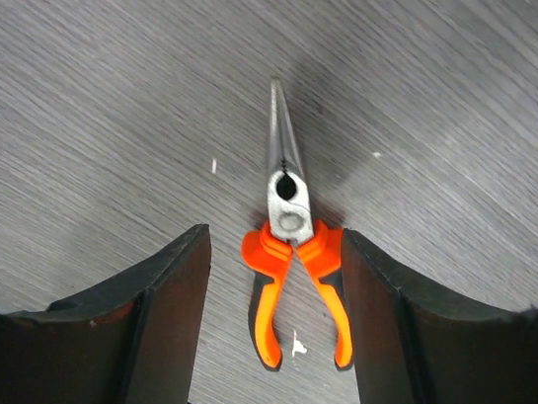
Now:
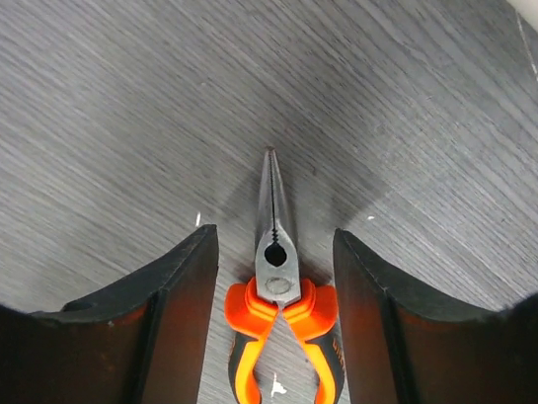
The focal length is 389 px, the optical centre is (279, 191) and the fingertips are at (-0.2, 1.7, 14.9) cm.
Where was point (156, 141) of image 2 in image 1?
[173, 88]
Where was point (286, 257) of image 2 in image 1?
[297, 189]
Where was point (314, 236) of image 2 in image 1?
[323, 176]
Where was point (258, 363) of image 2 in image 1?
[276, 315]
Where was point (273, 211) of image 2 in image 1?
[282, 142]
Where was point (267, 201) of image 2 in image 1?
[275, 131]
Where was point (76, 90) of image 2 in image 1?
[100, 43]
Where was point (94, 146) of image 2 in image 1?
[117, 98]
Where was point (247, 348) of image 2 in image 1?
[264, 293]
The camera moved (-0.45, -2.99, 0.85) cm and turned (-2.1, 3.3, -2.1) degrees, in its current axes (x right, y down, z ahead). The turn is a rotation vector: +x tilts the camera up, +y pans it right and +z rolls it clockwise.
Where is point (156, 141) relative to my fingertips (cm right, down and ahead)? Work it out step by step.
Same point in image 1: (173, 88)
Lens distortion: small
Without the rotation = (173, 88) rotated by (2.1, -3.3, 2.1) degrees = (151, 66)
Disparity in y = 66 - 141 = -75 px
Pixels from centre = 66 - 191 = -125 px
Depth = (focal length * move down - pixels from centre * move ahead) / disparity = (389 * (-2.99) - (-125) * 0.85) / (-75) = (-1163.11 - (-106.25)) / (-75) = -1056.86 / (-75) = 14.1 cm
Right of the camera = (x - centre x) * depth / focal length = (156 - 279) * 14.1 / 389 = -4.5 cm
Down from the camera = (y - centre y) * depth / focal length = (141 - 191) * 14.1 / 389 = -1.8 cm
Offset = (right, down, depth) - fingertips = (-4.5, -1.8, 14.1) - (-0.2, 1.7, 14.9) = (-4.3, -3.5, -0.8) cm
If I closed now, would that point be between the fingertips? no
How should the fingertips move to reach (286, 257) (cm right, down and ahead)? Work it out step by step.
Same point in image 1: (297, 189)
Lens distortion: small
Without the rotation = (297, 189) rotated by (2.1, -3.3, 2.1) degrees = (275, 175)
Disparity in y = 175 - 257 = -82 px
Pixels from centre = 175 - 191 = -16 px
Depth = (focal length * move down - pixels from centre * move ahead) / disparity = (389 * (-2.99) - (-16) * 0.85) / (-82) = (-1163.11 - (-13.6)) / (-82) = -1149.51 / (-82) = 14.0 cm
Right of the camera = (x - centre x) * depth / focal length = (286 - 279) * 14.0 / 389 = 0.3 cm
Down from the camera = (y - centre y) * depth / focal length = (257 - 191) * 14.0 / 389 = 2.4 cm
Offset = (right, down, depth) - fingertips = (0.3, 2.4, 14.0) - (-0.2, 1.7, 14.9) = (0.5, 0.7, -0.9) cm
If I closed now, would that point be between the fingertips? yes
